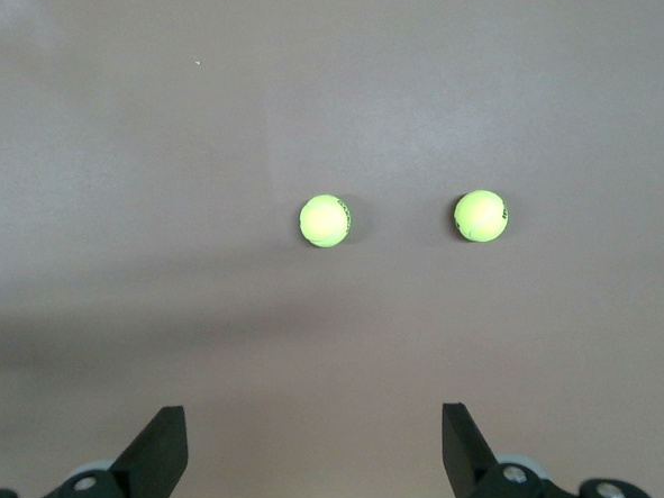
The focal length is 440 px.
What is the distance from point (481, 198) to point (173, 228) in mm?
422

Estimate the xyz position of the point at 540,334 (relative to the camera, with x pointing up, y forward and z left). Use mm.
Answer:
(-124, 622, -305)

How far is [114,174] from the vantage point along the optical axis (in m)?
0.610

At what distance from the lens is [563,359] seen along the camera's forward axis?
62.6cm

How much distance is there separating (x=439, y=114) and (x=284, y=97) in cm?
20.9

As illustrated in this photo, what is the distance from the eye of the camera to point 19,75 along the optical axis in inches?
23.37

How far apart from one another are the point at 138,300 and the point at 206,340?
0.113 meters

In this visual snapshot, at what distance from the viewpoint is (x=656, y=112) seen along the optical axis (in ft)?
1.864

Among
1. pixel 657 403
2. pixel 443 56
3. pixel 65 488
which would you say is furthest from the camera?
pixel 657 403

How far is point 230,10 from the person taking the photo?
1.871 ft

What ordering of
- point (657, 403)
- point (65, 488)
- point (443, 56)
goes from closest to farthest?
point (65, 488), point (443, 56), point (657, 403)

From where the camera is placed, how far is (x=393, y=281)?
2.032ft

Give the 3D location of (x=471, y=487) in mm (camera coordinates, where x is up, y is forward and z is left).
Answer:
(-65, 117, -38)

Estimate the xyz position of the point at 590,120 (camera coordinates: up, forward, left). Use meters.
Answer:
(0.173, 0.574, -0.348)

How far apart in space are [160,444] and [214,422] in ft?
1.923

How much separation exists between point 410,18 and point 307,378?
51.8cm

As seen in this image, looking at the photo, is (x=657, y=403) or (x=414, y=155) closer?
(x=414, y=155)

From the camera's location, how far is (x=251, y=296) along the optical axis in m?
0.630

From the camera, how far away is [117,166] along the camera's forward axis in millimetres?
608

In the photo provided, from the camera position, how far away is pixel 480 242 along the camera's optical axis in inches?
23.85

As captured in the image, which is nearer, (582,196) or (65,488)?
(65,488)

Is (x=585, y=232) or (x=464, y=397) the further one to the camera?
(x=464, y=397)

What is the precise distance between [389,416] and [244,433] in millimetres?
223
